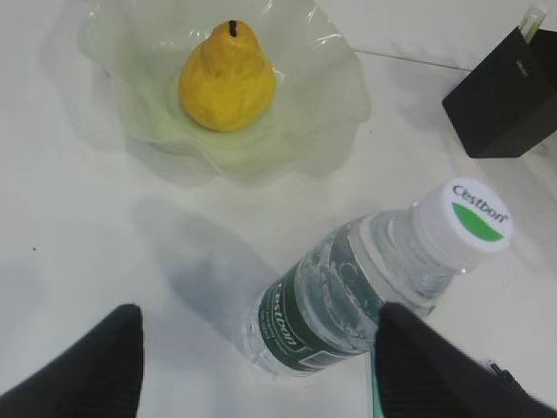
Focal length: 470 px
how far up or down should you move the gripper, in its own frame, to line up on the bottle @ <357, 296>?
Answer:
down: 3 centimetres
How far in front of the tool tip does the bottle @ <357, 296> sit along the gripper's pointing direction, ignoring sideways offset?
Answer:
8 centimetres
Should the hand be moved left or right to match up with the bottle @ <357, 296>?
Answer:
right
